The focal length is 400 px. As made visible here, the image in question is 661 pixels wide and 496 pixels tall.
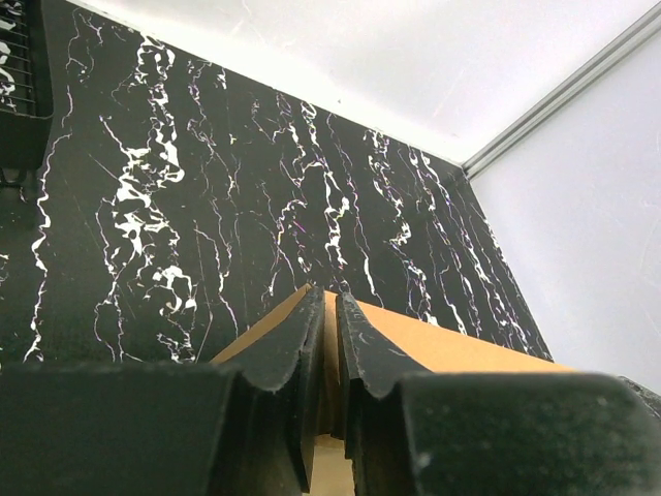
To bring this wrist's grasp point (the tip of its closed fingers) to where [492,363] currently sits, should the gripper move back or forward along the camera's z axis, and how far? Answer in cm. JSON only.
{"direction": "forward", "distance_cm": 3.7}

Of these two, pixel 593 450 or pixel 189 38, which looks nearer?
pixel 593 450

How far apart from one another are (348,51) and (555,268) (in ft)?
1.657

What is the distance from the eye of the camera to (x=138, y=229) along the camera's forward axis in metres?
0.333

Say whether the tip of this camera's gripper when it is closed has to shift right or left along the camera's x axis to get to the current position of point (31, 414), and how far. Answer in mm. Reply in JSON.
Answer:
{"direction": "left", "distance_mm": 22}

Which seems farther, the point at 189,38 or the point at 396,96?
the point at 396,96

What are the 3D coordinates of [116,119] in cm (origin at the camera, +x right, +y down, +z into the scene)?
(-20.5, -12.6, 37.8)

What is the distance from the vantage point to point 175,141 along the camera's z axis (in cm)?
40.7

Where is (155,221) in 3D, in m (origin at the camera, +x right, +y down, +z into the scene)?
(-0.152, -0.026, 0.346)

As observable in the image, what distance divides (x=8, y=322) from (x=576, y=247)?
759 mm

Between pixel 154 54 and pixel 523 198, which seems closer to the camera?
pixel 154 54

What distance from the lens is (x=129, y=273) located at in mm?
310

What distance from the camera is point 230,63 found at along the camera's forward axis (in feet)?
1.727

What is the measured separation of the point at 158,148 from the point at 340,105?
13.18 inches

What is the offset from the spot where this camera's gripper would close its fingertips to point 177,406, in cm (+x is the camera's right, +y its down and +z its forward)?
(-1.1, -0.6, -11.5)

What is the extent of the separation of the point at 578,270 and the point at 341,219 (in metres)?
0.450

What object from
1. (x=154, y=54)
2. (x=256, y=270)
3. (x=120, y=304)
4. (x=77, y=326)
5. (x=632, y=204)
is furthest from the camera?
(x=632, y=204)

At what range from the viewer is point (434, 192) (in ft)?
2.247

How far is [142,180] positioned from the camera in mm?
360

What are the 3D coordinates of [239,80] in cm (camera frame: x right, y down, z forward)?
(-12.2, -22.6, 52.7)

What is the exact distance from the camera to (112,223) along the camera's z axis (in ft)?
1.058

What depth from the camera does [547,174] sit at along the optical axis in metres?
0.739

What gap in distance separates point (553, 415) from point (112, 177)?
1.253ft

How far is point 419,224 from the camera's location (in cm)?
60.1

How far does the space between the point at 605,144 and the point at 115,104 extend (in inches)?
28.60

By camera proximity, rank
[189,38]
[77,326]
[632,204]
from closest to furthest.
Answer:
[77,326] < [189,38] < [632,204]

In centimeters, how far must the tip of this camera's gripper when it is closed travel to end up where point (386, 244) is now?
38.5
